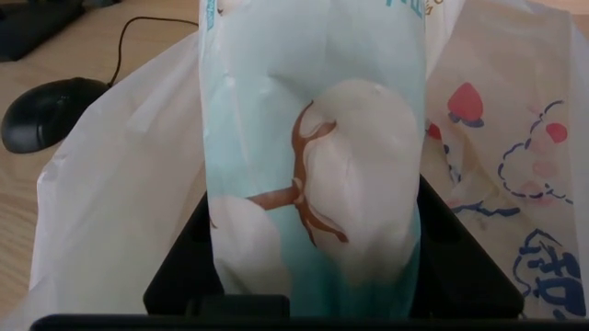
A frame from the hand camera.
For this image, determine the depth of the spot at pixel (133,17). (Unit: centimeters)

44.9 cm

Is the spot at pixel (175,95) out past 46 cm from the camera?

no

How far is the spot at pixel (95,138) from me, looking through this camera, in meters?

0.171 m

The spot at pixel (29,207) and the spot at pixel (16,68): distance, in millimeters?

241 mm

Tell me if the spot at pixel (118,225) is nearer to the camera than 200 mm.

yes

